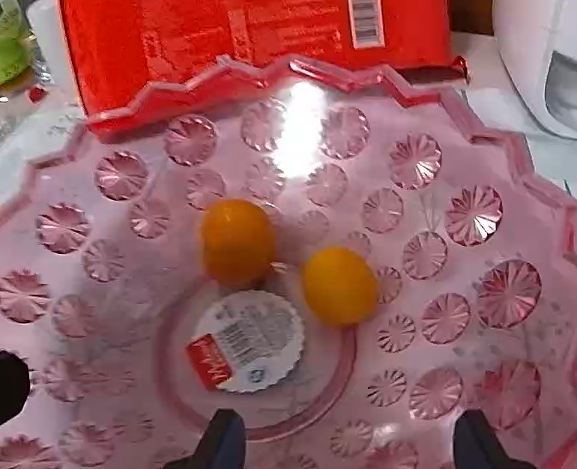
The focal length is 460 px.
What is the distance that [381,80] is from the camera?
0.224 metres

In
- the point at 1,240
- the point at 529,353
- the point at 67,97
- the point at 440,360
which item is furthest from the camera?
the point at 67,97

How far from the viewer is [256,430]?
181 millimetres

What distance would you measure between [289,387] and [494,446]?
0.118 metres

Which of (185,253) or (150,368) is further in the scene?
(185,253)

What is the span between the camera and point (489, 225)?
0.598ft

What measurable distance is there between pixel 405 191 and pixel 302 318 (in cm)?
7.9

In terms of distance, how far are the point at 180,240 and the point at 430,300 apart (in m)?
0.133

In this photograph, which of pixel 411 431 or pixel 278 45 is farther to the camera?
pixel 278 45

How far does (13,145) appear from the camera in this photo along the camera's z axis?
37.3cm

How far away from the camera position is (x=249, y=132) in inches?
9.86

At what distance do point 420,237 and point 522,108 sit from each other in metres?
0.182

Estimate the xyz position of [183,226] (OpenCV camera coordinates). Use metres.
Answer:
(-0.057, -0.005, 0.245)

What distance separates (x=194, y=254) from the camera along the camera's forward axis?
242mm

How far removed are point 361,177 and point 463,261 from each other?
72mm

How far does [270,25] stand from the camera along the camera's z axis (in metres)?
0.288

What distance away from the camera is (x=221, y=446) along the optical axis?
0.313ft

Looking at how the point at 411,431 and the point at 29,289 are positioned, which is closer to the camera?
the point at 411,431

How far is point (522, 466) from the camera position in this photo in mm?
77

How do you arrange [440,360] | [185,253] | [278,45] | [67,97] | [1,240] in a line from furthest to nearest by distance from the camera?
[67,97] → [278,45] → [185,253] → [1,240] → [440,360]

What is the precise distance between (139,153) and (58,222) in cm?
5.8

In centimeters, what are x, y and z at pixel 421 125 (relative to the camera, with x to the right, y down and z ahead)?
(6.4, -5.5, 21.5)

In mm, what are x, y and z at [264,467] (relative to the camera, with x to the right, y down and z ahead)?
(-11, 92, 167)
